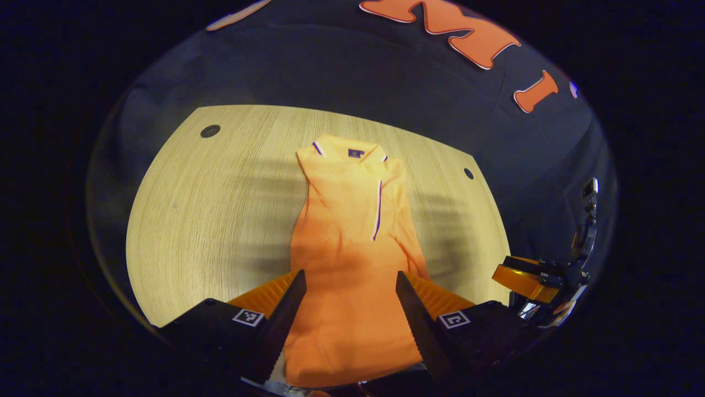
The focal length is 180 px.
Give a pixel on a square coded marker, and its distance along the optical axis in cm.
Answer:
[455,319], 6.0 cm

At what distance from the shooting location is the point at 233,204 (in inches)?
10.33

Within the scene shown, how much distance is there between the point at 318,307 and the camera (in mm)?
223

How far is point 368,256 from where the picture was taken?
294 millimetres

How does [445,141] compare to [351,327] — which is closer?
[351,327]

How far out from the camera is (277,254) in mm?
249

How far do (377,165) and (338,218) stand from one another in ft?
0.584

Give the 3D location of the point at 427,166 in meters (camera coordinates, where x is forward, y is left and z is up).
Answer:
(0.484, -0.224, 0.124)

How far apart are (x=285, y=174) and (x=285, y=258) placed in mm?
181

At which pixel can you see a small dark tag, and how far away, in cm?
(355, 153), 40.6 cm

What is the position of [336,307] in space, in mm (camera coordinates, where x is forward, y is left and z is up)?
(232, 26, -187)

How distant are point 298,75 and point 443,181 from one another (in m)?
0.519

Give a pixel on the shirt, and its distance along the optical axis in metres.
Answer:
(352,264), 0.278 metres

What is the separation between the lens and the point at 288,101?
1.306 feet

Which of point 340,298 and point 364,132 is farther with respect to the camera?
point 364,132

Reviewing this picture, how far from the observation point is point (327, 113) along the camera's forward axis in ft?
1.531

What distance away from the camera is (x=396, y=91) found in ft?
1.246

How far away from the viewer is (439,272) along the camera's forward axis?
12.58 inches

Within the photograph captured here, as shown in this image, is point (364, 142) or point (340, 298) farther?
point (364, 142)
